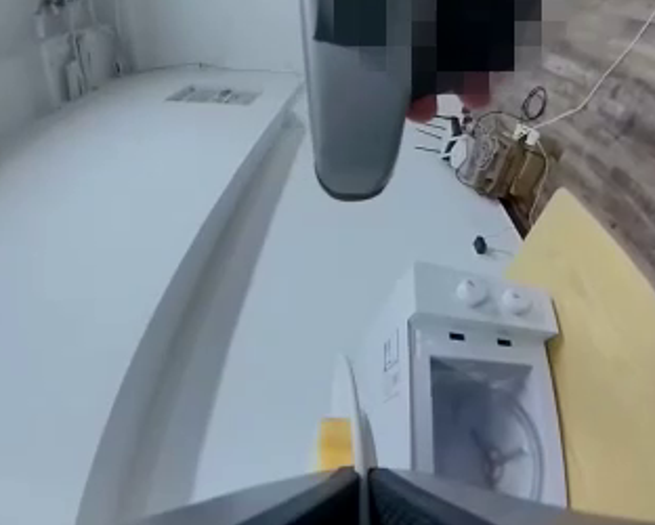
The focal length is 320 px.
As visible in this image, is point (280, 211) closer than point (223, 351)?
No

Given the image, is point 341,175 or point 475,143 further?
point 475,143

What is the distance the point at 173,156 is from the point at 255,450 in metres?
1.226

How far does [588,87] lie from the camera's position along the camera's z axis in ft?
4.045

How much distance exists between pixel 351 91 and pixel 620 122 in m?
1.688

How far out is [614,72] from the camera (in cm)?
106.2

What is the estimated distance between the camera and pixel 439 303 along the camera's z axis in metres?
0.395

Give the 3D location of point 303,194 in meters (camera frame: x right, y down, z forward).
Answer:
(-0.113, -0.317, 1.475)

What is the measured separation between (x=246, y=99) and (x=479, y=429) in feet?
7.192

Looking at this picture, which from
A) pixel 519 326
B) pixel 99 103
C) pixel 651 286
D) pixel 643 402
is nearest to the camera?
pixel 643 402

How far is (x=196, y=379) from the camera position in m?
0.765

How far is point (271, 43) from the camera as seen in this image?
2.385 metres

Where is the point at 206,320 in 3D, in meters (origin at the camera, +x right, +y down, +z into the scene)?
(-0.358, 0.163, 0.903)

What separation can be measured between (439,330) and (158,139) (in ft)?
5.214

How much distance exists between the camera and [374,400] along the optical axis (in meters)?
0.481

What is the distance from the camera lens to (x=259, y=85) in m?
2.299

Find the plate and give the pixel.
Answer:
[360,427]

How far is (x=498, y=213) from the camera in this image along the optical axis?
67.11 inches
